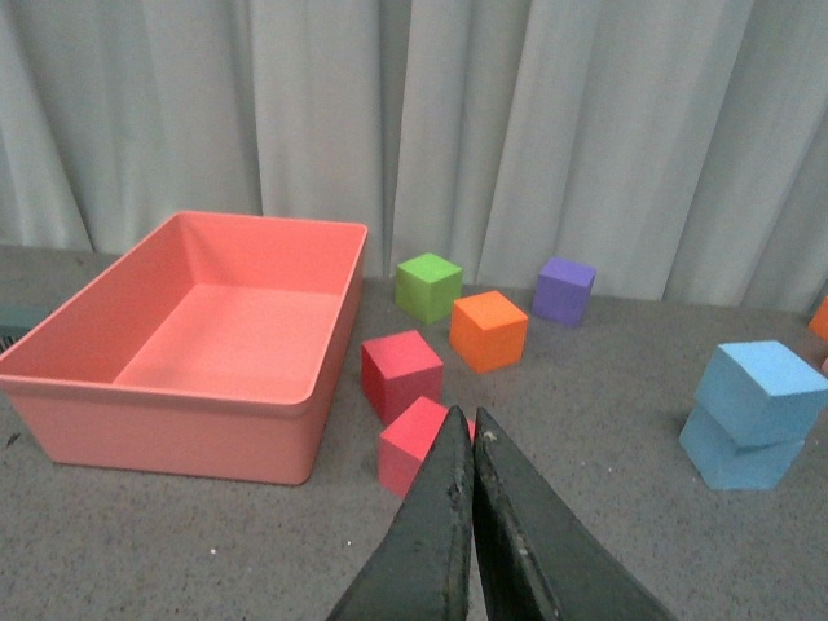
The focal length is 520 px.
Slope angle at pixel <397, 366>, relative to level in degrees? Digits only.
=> 1
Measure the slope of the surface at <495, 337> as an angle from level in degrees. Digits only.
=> 89
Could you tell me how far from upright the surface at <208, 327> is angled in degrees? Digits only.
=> 90
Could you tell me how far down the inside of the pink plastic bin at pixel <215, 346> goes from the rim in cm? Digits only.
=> 10.1
